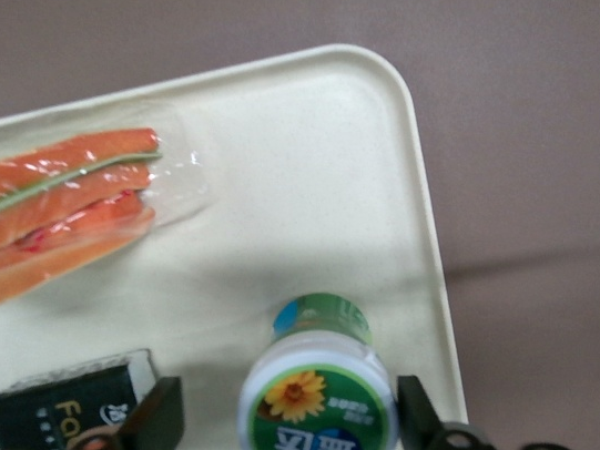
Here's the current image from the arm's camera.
The green gum at (317, 422) and the surface at (347, 310): which of them is farther from the lens? Reply in plain English. Looks like the surface at (347, 310).
Depth estimate for the surface at (24, 264), please. Reply in plain English. 15.4 cm, roughly.
Give me the range from the camera to the cream tray at (326, 172). Reply in plain English. Looks like 21.1 cm.
Please report the distance between the lens and the surface at (22, 319). Reply in plain English. It's 22.8 cm away.
Depth of the surface at (541, 306) from the viewer? Reply in plain English. The depth is 21.3 cm.
What's the z-distance of the surface at (189, 369) from the camera? Reply in plain English. Its depth is about 22.5 cm.
Tell me the distance between the green gum at (317, 422) and the cream tray at (326, 172). Reply in plain English. Straight line: 11.8 cm.
